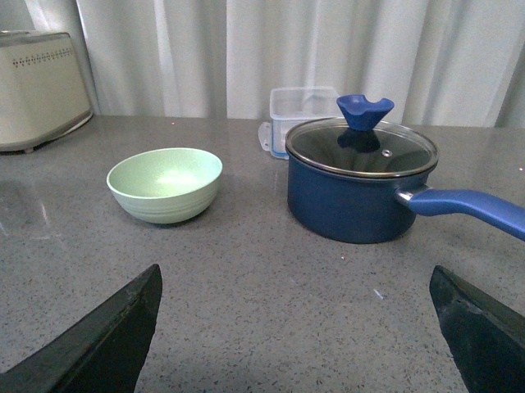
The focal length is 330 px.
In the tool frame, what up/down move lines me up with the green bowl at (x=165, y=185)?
down 0.136 m
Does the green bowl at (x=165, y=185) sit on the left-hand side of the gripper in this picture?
yes
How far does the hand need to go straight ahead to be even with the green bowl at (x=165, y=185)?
around 0.321 m
